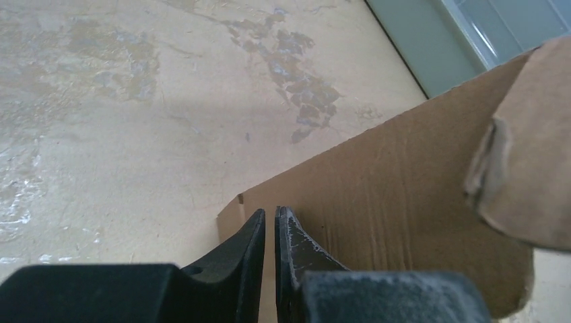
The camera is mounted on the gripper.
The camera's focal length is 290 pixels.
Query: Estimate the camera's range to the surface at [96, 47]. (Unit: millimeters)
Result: ~259 mm
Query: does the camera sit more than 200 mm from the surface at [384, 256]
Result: no
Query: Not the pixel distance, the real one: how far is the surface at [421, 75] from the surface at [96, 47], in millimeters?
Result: ~458 mm
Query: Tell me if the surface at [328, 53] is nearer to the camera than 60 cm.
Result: yes
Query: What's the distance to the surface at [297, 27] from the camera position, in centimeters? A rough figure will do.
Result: ~40 cm
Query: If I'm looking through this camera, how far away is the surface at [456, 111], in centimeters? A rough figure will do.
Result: ~10 cm
